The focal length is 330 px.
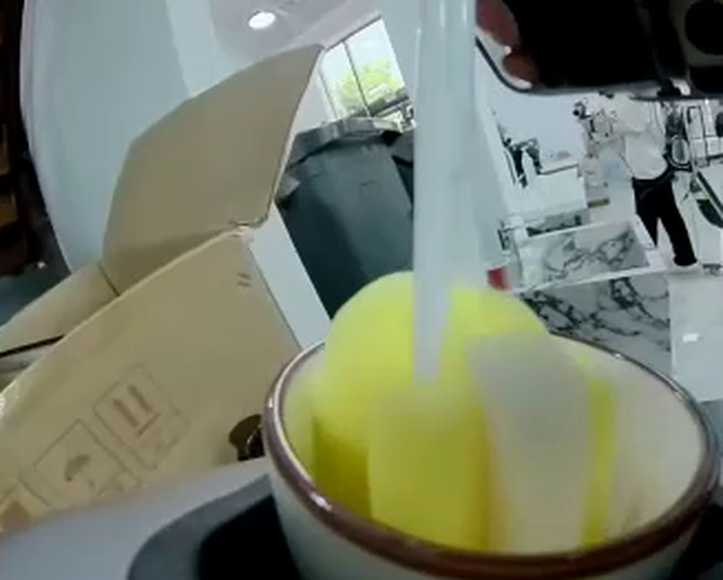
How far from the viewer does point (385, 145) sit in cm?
109.7

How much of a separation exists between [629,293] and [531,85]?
661 mm

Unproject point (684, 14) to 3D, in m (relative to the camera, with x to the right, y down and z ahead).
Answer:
(0.092, -0.091, 0.054)

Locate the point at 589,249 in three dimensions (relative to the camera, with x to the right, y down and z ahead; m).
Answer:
(0.721, -0.139, 0.897)

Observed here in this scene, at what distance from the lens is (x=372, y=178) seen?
0.978 m

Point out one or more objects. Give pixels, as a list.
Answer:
- brush (441, 67)

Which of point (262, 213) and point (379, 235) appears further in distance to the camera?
point (379, 235)

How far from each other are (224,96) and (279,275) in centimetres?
31.4

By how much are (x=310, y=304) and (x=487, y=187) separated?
807mm

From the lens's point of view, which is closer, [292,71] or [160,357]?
[160,357]

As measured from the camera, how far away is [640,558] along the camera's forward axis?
0.034 m

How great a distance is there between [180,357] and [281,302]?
36.5 cm

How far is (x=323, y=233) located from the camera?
2.836ft

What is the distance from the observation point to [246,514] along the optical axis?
73 mm

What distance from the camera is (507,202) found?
1129 mm

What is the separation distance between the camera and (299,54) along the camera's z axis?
0.396 meters

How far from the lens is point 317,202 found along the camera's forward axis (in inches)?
33.08

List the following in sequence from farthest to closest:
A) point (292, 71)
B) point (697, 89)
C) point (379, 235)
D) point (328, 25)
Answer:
point (328, 25) → point (379, 235) → point (292, 71) → point (697, 89)
